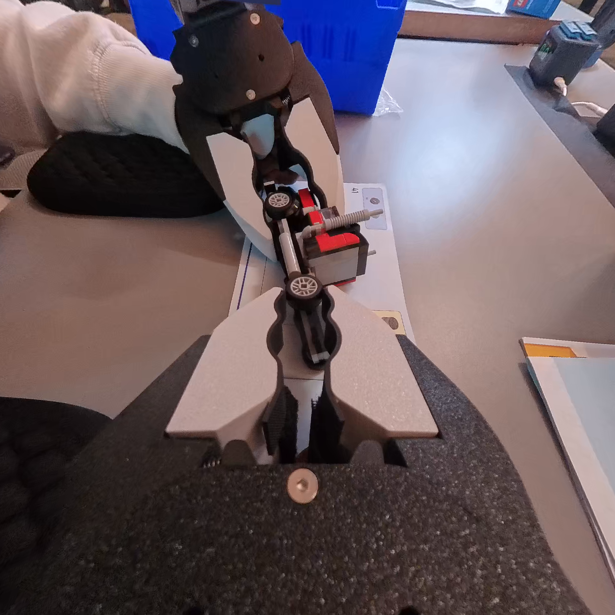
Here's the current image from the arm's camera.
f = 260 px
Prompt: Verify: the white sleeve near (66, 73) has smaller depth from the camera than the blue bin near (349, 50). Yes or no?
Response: yes

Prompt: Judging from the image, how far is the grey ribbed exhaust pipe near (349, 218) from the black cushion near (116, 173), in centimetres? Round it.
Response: 21 cm

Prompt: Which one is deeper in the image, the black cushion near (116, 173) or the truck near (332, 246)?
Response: the black cushion

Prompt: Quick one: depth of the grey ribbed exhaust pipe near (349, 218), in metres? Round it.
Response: 0.16 m

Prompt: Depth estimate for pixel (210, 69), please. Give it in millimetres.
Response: 162 mm

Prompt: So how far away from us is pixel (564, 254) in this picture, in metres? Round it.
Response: 0.22 m

